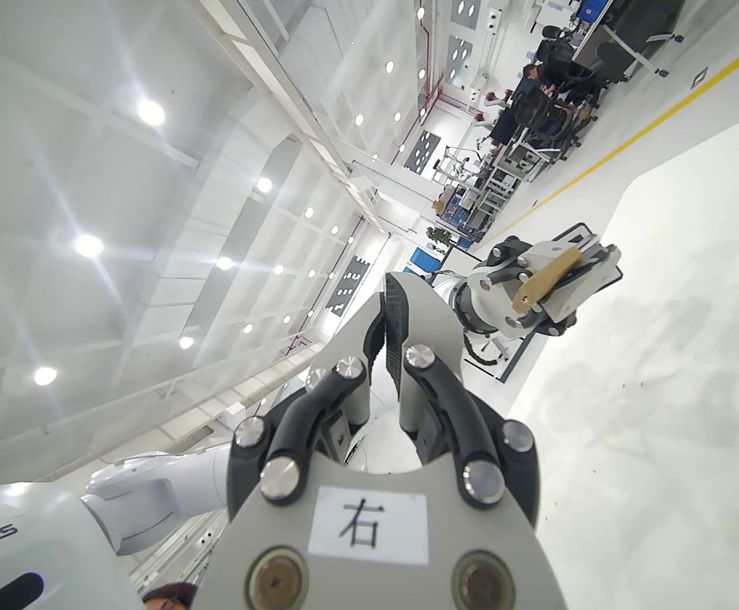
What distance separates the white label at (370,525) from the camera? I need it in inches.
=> About 1.9 in.
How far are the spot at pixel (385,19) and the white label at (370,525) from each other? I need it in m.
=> About 6.129 m.
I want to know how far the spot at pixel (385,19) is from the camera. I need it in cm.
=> About 426.4 cm.
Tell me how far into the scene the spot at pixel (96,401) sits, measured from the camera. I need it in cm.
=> About 333.1 cm.
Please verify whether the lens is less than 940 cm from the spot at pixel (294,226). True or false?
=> True.
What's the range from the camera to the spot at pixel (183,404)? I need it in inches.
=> About 182.5 in.
